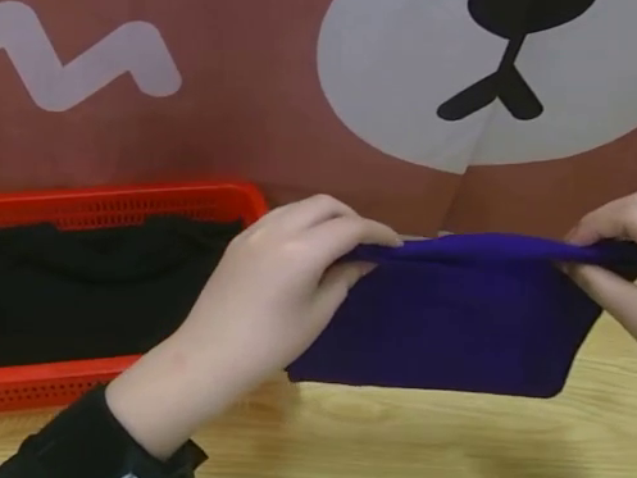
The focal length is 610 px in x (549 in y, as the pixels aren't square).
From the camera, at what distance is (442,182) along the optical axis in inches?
26.49

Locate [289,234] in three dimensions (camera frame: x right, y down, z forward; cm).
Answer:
(-1.5, -0.3, 30.7)

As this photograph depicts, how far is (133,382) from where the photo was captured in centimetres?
29.6

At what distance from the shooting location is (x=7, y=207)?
0.574 meters

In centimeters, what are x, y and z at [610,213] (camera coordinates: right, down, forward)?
(15.5, -1.6, 37.0)

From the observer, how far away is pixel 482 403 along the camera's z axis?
24.20 inches

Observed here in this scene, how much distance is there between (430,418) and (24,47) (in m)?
0.524

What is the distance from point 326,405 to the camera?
57.2cm

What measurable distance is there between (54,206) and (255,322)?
387 mm

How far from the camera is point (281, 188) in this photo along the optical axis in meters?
0.658

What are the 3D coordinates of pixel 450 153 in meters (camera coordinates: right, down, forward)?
(0.127, -0.095, 0.639)

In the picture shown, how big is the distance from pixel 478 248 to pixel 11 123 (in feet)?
1.504

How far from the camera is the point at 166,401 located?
289 millimetres

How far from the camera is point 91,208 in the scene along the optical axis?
60.6cm

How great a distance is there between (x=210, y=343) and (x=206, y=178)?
0.372 m

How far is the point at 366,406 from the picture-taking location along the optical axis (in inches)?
22.74
